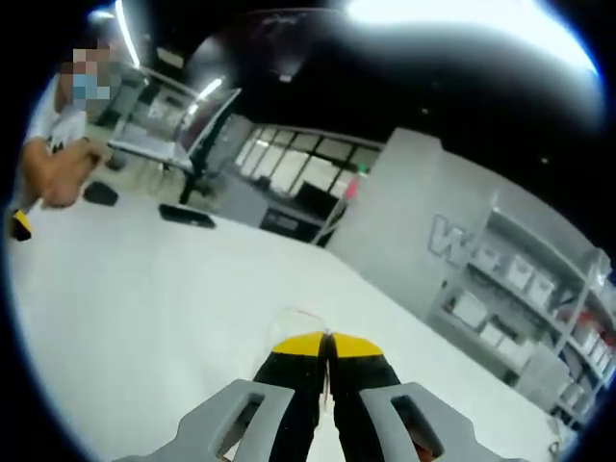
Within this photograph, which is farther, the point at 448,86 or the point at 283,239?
the point at 448,86

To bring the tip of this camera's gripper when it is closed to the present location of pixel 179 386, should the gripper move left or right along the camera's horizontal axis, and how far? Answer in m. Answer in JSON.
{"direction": "left", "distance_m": 0.147}

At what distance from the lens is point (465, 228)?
2046 mm

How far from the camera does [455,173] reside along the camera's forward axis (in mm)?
2175

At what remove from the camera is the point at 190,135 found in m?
0.476

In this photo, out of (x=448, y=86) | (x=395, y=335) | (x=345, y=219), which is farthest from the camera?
(x=345, y=219)

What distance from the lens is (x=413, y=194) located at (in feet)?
8.006

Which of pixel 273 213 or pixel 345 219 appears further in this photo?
pixel 345 219

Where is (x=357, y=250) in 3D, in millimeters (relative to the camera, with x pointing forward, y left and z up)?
(2705, -492, -160)

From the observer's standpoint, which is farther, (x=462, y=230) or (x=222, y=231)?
(x=462, y=230)

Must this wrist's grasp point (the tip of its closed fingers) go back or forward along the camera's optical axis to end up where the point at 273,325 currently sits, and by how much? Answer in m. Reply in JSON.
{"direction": "forward", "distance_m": 0.181}

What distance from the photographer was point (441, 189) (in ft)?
7.437

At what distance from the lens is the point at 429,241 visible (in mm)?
2276

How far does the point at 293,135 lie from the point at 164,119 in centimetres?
379.8

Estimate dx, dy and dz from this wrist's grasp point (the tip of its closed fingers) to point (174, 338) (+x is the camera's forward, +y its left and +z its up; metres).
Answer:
(0.042, 0.179, -0.059)

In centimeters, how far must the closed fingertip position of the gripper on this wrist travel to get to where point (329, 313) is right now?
35.4

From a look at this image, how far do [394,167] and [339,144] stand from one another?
1919mm

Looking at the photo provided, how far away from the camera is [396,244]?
8.141ft

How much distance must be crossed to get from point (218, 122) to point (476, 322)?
8.221ft

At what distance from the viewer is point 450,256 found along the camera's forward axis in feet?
6.909

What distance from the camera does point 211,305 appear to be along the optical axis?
26.3cm

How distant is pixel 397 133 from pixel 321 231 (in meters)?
1.865

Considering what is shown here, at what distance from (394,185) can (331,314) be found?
97.77 inches

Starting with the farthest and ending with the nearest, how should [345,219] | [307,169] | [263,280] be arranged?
[307,169], [345,219], [263,280]

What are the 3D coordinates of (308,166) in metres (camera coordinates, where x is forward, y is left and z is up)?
(4.428, 0.277, 1.646)

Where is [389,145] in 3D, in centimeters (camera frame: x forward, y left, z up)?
(265.4, -100.1, 135.8)

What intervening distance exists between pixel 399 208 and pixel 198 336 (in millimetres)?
2647
